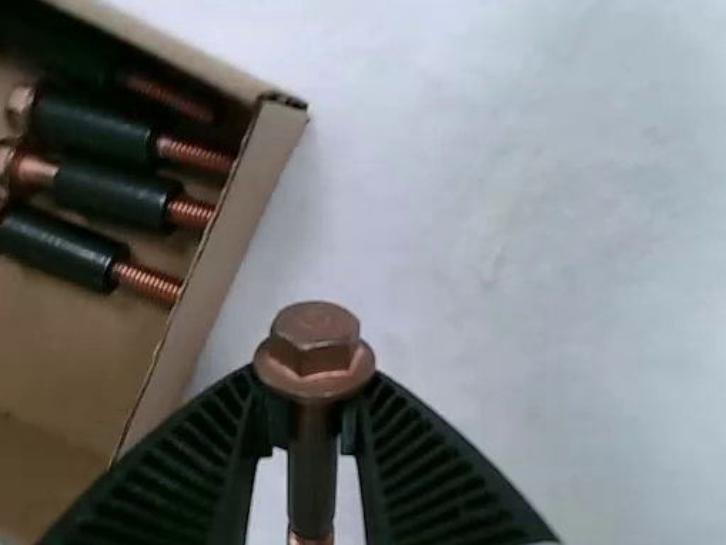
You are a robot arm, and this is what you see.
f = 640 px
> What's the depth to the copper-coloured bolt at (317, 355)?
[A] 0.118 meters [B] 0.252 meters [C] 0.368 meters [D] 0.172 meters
A
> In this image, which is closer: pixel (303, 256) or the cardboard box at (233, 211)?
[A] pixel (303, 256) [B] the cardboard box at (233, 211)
B
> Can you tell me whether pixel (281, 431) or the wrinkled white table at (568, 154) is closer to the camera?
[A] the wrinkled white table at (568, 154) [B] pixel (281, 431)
B
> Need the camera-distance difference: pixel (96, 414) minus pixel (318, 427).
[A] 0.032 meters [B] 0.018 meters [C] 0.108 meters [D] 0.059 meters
C
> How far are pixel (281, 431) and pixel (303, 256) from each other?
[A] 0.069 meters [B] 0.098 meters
B
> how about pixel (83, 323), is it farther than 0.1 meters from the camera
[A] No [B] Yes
B
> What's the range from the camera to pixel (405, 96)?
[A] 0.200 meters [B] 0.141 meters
A
